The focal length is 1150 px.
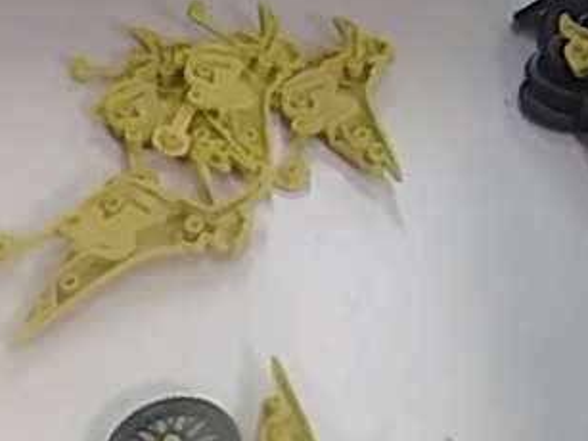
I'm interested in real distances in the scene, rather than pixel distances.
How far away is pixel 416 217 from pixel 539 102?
0.080 meters

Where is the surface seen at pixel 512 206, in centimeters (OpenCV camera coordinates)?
(8.0, -0.5, 42.0)

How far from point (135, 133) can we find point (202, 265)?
0.076m

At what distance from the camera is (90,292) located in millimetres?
378

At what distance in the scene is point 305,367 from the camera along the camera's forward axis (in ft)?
1.181

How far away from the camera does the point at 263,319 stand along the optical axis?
0.375m

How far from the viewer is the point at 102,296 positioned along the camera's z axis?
0.378 meters

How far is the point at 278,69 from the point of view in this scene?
1.529ft

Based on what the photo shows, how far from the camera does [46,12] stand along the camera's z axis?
53.9cm

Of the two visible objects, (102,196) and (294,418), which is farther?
(102,196)

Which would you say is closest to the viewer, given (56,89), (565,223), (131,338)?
(131,338)

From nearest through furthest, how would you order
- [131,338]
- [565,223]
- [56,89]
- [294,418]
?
[294,418], [131,338], [565,223], [56,89]

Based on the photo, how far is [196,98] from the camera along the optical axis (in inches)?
17.38

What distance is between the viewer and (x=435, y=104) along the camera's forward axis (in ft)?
1.541

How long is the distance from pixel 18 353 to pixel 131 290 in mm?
42

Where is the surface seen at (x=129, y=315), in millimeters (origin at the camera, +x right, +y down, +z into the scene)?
(-53, 31, 374)

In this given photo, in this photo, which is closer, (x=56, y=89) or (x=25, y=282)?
(x=25, y=282)

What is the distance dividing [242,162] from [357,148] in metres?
0.043

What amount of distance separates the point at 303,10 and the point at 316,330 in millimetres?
215

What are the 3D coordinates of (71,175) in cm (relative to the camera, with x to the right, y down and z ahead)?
(-8.4, -1.7, 43.3)

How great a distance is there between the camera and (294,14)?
0.539 metres

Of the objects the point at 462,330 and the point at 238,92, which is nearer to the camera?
the point at 462,330

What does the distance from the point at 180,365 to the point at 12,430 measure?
5.3 cm
